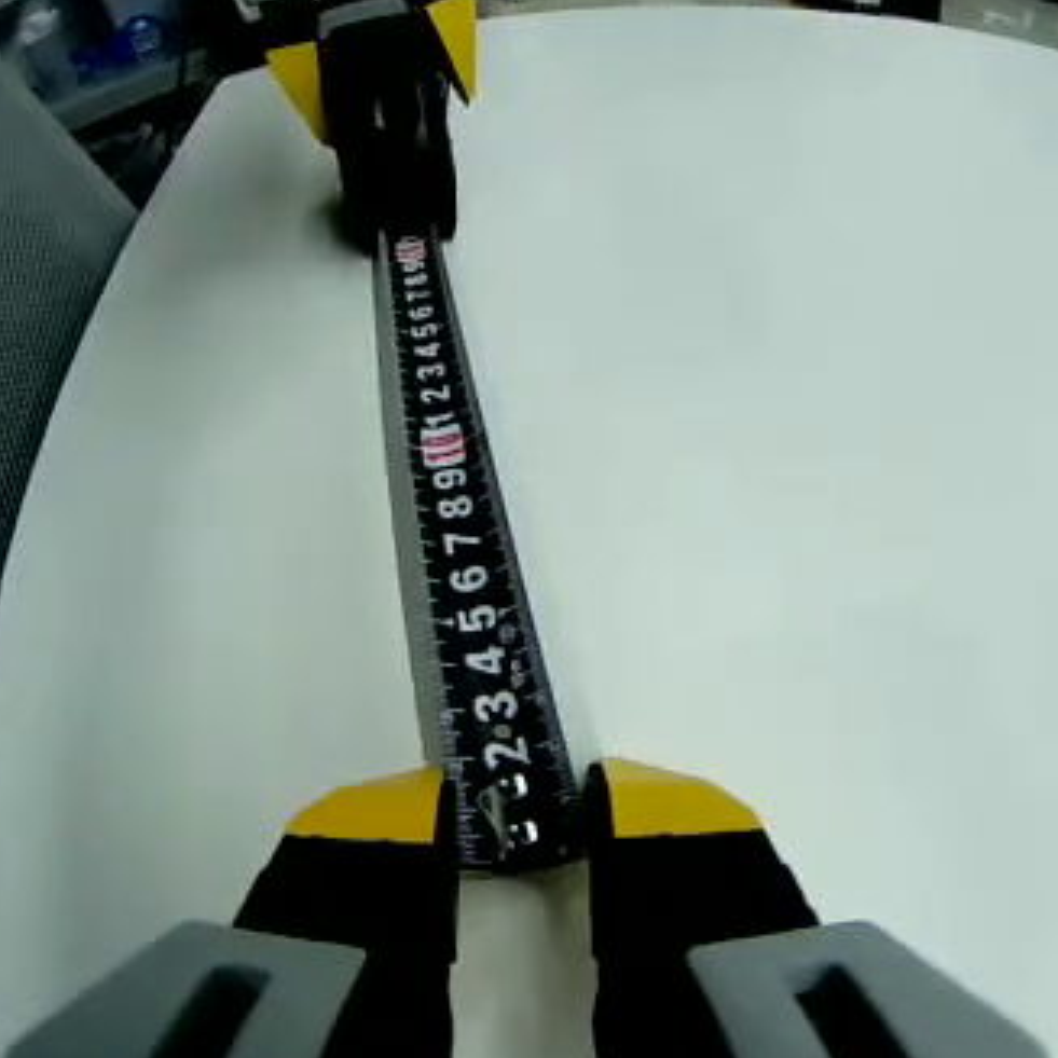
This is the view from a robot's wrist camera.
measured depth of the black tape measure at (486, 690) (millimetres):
130
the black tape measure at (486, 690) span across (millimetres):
28
